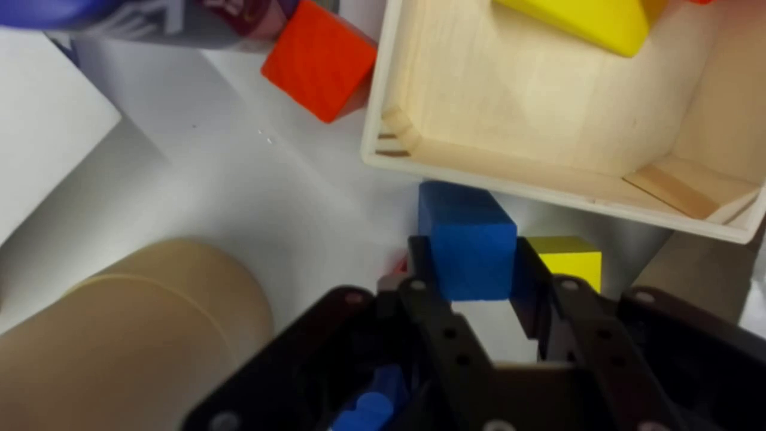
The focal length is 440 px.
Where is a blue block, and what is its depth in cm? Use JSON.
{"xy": [474, 270], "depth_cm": 15.3}
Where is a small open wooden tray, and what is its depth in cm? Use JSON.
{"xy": [538, 193], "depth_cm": 14.4}
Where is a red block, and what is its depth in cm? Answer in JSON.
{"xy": [321, 60], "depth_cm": 13.7}
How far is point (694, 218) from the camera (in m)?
0.147
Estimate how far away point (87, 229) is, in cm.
22.9
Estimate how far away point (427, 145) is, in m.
0.176
